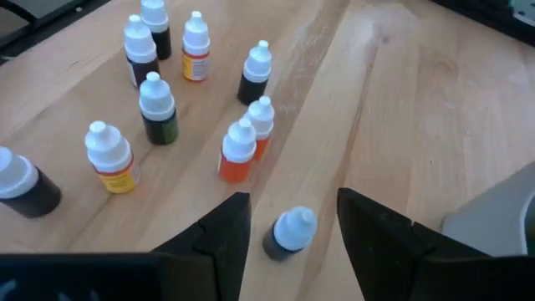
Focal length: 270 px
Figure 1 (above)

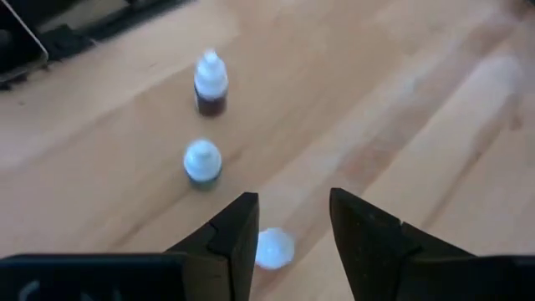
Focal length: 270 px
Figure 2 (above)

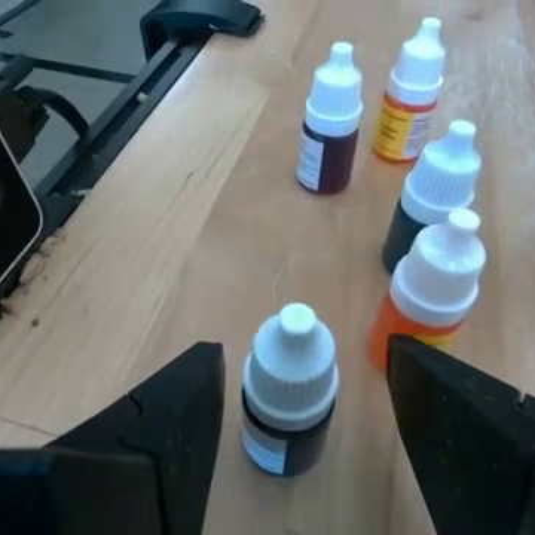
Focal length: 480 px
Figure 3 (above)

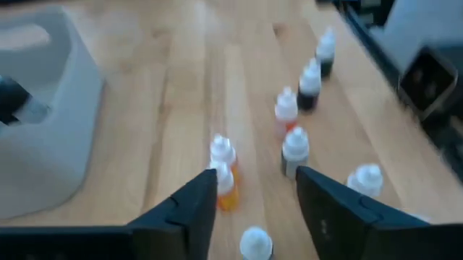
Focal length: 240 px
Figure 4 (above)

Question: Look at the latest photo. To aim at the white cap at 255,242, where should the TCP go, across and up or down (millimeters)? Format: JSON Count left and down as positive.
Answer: {"left_mm": -1, "down_mm": 38}

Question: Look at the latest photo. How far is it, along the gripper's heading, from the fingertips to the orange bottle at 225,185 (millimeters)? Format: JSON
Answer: {"answer_mm": 33}

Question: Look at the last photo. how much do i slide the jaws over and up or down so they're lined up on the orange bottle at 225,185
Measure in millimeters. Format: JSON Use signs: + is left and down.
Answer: {"left_mm": 15, "down_mm": 28}

